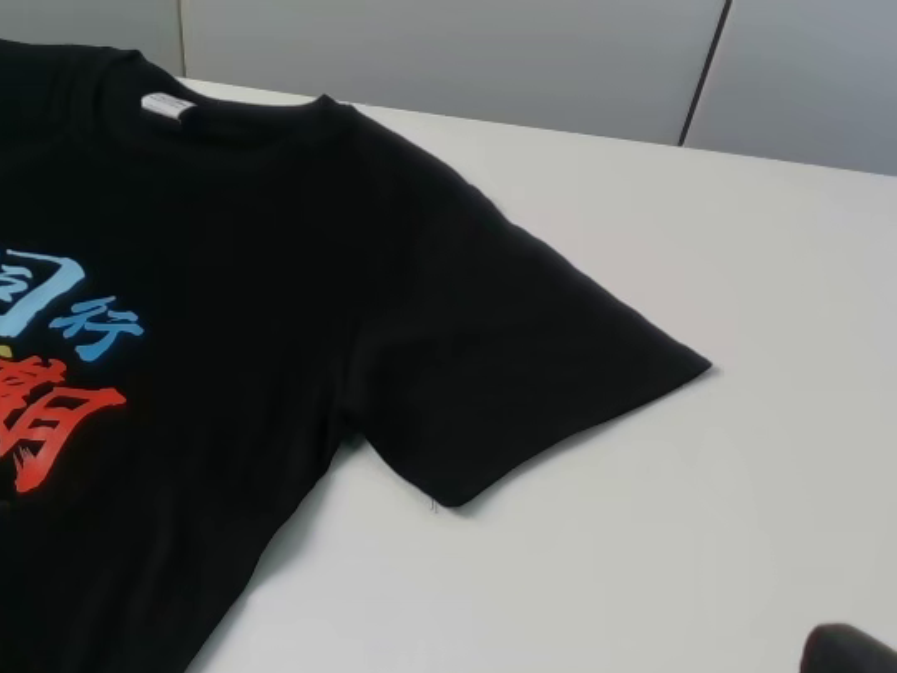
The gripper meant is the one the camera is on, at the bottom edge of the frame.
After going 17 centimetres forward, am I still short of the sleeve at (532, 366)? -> Yes
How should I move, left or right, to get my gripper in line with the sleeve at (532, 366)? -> right
